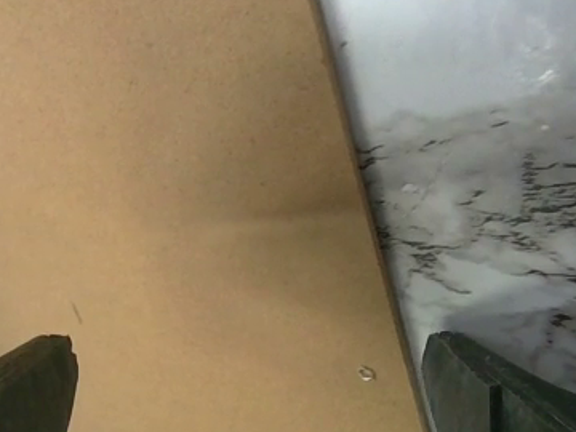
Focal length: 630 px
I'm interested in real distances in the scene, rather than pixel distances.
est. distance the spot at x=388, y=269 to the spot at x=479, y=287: 2.2 cm.
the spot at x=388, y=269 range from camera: 14.7 cm.
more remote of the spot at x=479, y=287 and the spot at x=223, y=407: The spot at x=223, y=407.
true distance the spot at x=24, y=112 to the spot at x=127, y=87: 5.1 cm.
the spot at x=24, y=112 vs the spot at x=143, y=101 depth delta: 3.3 cm.
